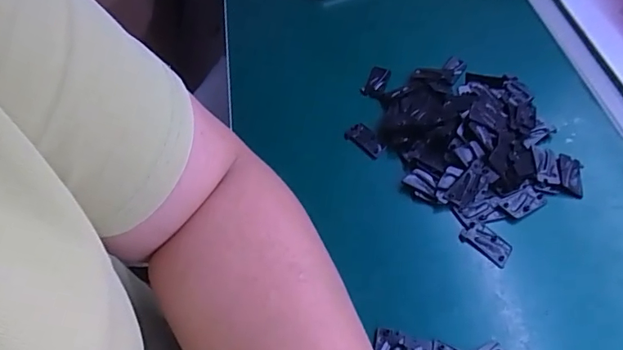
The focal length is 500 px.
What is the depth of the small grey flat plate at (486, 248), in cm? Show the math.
Edges: (463, 227), (507, 260)
True size ~ 3.6 cm
Size in the image = sqrt((507 - 463)**2 + (260 - 227)**2) = 55 px
Distance = focal length * true size / size in the image = 500 * 3.6 / 55 = 32.7 cm
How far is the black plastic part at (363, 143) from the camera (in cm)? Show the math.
Edges: (349, 128), (381, 151)
True size ~ 3.1 cm
Size in the image = sqrt((381 - 349)**2 + (151 - 128)**2) = 39 px
Distance = focal length * true size / size in the image = 500 * 3.1 / 39 = 39.7 cm
